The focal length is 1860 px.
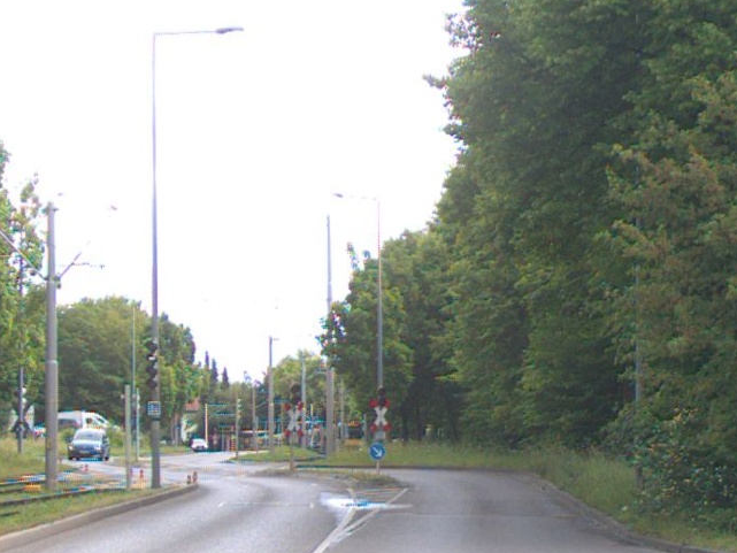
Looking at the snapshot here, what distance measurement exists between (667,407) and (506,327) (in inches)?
1097

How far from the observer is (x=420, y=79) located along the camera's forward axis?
31966mm

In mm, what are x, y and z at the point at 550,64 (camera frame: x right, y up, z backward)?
(2760, 3049, -28293)

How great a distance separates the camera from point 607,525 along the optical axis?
2976cm

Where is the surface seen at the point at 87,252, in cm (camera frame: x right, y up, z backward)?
(-740, 58, -5017)

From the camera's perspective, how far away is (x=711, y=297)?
2662 centimetres

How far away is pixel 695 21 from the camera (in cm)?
2886

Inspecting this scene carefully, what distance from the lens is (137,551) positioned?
23339mm

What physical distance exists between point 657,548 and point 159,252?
70.8ft

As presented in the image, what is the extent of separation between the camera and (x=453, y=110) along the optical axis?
31895mm

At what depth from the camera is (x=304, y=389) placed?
65.1 meters

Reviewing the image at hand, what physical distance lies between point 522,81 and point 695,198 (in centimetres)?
346

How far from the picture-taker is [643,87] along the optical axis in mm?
31786

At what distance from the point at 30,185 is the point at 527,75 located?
41.3 meters

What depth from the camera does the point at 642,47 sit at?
31.3 meters

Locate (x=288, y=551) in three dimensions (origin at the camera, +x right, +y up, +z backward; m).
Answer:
(-1.02, -3.34, -23.65)
